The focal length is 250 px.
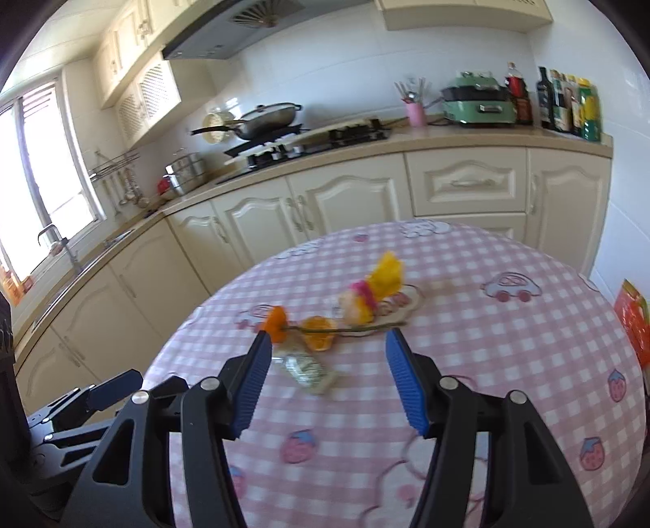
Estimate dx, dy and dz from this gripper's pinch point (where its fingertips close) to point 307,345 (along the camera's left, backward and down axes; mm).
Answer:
(21, -106, 34)

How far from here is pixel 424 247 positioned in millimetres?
313

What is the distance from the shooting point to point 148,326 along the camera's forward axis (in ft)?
3.325

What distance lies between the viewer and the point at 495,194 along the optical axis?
0.626 metres

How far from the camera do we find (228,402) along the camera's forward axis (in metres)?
0.070

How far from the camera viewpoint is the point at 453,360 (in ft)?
0.586

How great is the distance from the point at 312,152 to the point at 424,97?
0.663 m

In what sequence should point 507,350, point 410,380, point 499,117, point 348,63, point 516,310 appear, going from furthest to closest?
1. point 348,63
2. point 499,117
3. point 516,310
4. point 507,350
5. point 410,380

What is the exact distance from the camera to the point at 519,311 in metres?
0.187

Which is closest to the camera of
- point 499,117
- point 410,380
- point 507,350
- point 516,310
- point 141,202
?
point 410,380

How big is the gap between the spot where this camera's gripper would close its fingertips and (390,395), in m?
0.088

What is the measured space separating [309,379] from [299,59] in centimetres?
143.1

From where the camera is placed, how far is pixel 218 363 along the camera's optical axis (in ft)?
0.814

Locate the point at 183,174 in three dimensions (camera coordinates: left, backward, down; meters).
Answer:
(0.905, -1.299, -0.615)

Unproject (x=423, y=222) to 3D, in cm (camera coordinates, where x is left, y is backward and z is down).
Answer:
(-15.1, -37.0, -7.8)

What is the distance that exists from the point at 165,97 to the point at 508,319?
1.686 m

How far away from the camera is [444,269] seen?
0.270m

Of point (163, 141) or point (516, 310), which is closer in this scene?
point (516, 310)

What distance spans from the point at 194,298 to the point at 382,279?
137.7 cm

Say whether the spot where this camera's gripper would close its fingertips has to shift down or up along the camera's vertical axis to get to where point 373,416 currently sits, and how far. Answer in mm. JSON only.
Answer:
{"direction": "down", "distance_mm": 71}

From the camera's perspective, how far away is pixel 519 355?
15.4 centimetres

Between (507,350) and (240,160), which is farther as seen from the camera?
(240,160)

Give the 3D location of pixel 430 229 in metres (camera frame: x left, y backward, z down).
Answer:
(-0.152, -0.345, -0.063)

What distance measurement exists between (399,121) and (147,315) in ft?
5.131

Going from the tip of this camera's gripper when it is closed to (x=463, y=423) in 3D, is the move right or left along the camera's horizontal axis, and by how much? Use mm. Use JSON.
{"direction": "right", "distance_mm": 38}

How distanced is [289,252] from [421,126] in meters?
0.851

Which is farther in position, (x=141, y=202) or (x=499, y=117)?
(x=141, y=202)
